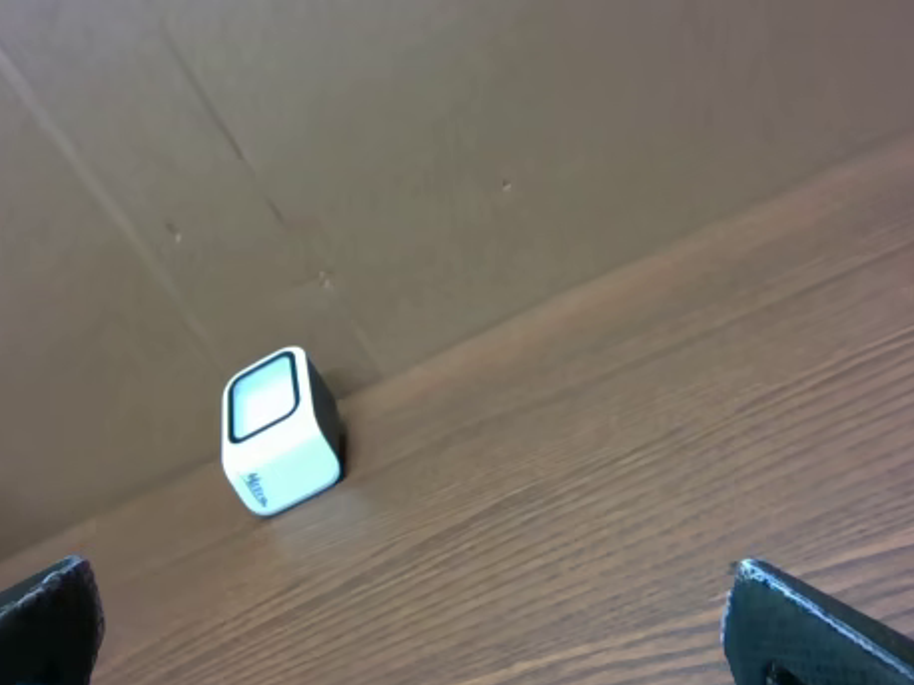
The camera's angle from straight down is 67°.
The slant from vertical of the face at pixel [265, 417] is 76°.
